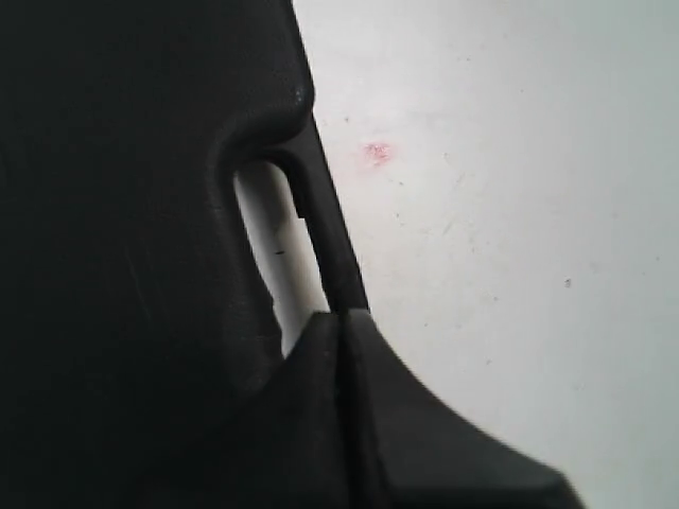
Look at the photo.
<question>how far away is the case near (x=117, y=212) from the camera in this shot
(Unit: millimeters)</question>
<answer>161 mm</answer>
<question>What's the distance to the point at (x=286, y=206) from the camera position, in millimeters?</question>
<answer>233 mm</answer>
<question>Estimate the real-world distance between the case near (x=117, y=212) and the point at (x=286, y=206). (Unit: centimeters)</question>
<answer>8.5 cm</answer>
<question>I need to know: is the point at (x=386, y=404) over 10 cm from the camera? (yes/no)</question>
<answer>no</answer>
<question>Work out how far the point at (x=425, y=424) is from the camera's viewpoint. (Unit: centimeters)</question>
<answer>7.1 cm</answer>
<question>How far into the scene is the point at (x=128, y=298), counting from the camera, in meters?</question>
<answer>0.161 m</answer>
